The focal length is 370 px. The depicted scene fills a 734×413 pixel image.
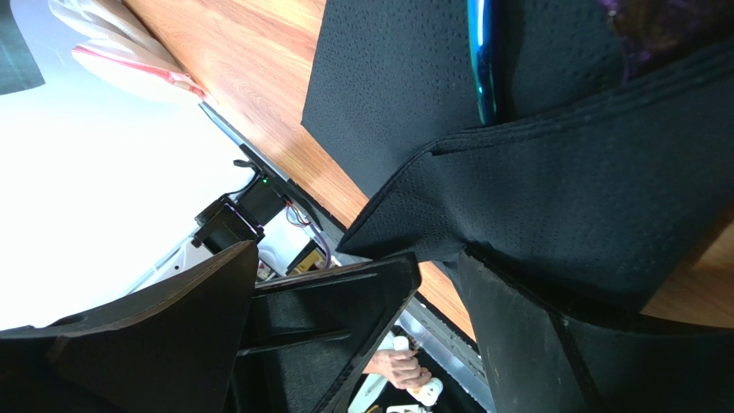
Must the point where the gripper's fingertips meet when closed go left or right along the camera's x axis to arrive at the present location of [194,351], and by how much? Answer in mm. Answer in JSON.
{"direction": "left", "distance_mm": 43}

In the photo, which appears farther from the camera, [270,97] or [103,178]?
[103,178]

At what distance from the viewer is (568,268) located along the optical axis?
0.098 meters

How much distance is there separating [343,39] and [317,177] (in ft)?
0.695

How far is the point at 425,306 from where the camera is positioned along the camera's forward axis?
0.379 meters

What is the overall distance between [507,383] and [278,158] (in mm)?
361

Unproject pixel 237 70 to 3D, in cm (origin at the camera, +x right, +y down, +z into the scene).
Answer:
(-8.3, -9.0, 24.4)

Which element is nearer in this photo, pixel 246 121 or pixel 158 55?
pixel 246 121

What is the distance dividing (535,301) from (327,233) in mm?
450

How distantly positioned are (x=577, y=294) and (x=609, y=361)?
0.029 meters

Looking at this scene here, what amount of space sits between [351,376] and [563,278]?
8.6cm

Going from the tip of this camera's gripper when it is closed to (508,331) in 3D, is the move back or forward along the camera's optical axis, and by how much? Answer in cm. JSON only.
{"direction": "back", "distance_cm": 4.3}

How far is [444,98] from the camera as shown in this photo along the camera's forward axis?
90 mm

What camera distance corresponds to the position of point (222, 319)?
0.113 metres

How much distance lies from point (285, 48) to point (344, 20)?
0.058 m

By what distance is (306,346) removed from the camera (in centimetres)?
14.9

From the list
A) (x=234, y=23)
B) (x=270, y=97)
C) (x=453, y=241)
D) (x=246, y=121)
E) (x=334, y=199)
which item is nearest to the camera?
(x=453, y=241)

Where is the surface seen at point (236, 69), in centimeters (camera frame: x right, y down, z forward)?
(-8.4, -9.0, 24.4)

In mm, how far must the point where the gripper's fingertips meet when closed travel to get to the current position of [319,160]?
122

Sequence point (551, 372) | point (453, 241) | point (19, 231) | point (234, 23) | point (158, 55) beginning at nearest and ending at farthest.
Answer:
point (551, 372) < point (453, 241) < point (234, 23) < point (158, 55) < point (19, 231)

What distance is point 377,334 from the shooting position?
13.8 cm

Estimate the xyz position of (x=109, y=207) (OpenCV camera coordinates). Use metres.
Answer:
(-0.544, 0.006, 0.790)

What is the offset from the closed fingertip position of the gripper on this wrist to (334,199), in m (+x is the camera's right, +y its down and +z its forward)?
(-0.025, -0.022, 0.183)

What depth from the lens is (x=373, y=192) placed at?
0.679 ft

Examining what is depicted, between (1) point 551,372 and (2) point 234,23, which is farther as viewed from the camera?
(2) point 234,23

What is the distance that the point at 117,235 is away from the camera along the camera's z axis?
0.808m

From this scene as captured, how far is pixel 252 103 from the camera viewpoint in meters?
0.292
